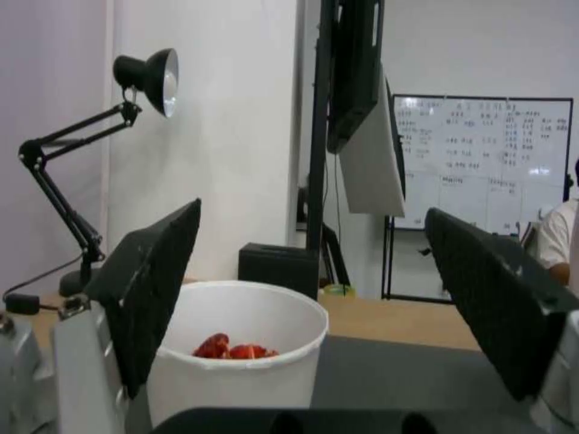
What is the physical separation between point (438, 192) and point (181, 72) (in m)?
2.632

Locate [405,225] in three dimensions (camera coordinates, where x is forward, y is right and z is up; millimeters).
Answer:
(2850, 1140, -77)

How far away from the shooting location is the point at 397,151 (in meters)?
1.929

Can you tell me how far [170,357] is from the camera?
10.20 inches

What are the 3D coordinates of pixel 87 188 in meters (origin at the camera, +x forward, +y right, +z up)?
(0.845, -0.589, 0.057)

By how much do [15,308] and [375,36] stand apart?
935 mm

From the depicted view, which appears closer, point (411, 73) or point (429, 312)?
point (429, 312)

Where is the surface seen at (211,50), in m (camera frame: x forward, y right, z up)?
(0.852, -0.225, 0.360)

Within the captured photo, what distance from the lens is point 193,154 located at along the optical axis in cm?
86.9

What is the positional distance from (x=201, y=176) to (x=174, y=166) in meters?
0.087

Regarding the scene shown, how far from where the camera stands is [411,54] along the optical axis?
9.085ft

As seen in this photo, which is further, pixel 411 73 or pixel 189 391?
pixel 411 73

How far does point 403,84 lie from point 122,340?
10.140 feet

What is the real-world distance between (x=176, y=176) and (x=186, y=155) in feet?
0.180

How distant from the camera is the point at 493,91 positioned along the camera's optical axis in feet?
8.970

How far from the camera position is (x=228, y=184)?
2.834 ft

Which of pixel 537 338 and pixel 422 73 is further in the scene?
pixel 422 73

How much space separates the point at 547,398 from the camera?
0.074 meters

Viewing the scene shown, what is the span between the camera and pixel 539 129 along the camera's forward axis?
2.686m

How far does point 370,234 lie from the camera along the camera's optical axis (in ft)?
9.843

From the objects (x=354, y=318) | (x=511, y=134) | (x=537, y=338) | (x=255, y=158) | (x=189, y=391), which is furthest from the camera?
(x=511, y=134)

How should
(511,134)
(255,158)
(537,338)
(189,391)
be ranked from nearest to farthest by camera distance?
(537,338) < (189,391) < (255,158) < (511,134)

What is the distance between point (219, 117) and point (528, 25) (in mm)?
3242
